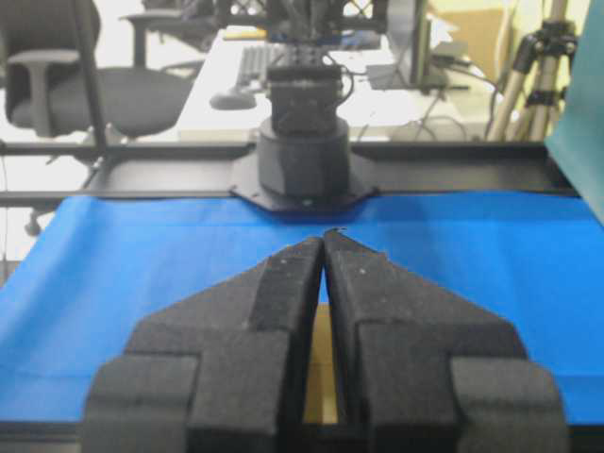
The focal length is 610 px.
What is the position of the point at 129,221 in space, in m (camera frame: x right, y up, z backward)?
(-0.190, 0.015, -0.695)

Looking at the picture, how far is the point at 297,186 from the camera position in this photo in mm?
683

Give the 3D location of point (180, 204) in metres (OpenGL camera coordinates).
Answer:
(-0.139, 0.036, -0.728)

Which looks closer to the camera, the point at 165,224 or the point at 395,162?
the point at 165,224

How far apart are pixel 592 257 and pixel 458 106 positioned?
74.4 centimetres

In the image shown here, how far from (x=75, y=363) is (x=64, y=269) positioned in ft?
0.477

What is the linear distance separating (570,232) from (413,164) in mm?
232

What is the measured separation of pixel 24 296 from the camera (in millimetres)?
571

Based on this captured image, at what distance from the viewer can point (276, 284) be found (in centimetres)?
11.4

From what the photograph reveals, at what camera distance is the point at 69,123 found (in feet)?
5.577

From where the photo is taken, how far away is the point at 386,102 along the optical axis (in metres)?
1.291

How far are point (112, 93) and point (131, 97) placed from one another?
69mm

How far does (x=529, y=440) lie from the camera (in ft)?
0.255

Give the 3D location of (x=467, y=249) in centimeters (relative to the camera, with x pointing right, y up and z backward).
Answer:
(16.8, -1.5, -60.8)

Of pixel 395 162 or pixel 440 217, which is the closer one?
pixel 440 217

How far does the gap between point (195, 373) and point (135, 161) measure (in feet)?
2.638

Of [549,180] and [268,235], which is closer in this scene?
[268,235]

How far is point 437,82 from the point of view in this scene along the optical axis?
4.560ft

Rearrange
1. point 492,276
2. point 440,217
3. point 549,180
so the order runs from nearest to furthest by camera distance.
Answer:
point 492,276, point 440,217, point 549,180

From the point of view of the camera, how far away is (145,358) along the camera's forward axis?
81 millimetres

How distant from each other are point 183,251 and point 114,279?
0.256 feet

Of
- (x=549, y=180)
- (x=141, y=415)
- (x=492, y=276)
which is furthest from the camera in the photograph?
(x=549, y=180)

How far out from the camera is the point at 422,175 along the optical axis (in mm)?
780
